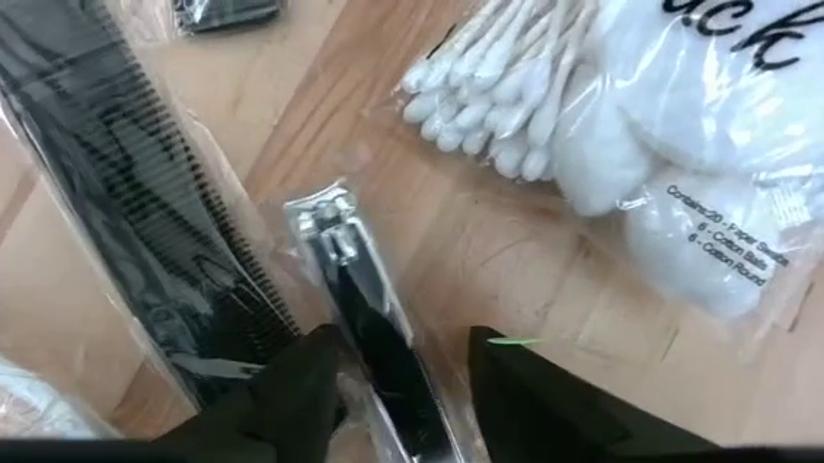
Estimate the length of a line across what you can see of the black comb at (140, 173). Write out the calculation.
Actual size ~ 2.9 cm
Opposite edges: (75, 213), (189, 144)
Apparent size = sqrt((189 - 75)**2 + (213 - 144)**2) = 133 px
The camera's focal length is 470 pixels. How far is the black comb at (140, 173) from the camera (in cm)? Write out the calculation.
Distance = focal length * actual size / apparent size = 470 * 2.9 / 133 = 10.2 cm
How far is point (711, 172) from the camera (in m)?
0.091
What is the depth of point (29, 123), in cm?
10.4
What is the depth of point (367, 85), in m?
0.112
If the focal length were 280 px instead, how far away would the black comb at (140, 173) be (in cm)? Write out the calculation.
Distance = focal length * actual size / apparent size = 280 * 2.9 / 133 = 6.1 cm
